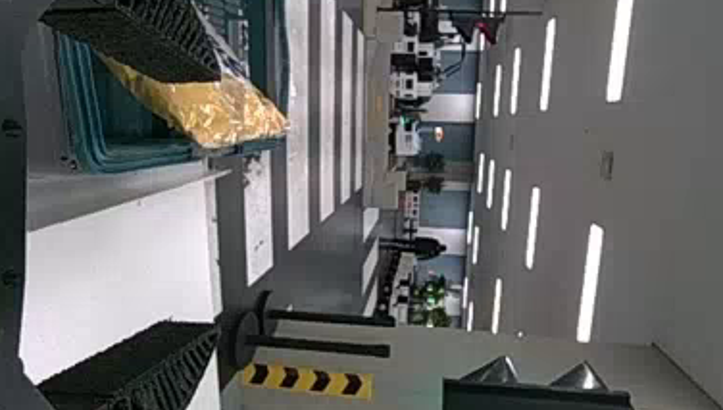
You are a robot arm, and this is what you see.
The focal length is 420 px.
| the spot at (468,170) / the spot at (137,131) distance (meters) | 11.5 |
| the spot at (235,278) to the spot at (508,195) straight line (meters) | 6.7 |
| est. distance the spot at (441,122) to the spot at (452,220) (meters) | 2.7 |
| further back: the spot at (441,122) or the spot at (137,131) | spot at (441,122) |
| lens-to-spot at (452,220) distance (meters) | 11.6 |
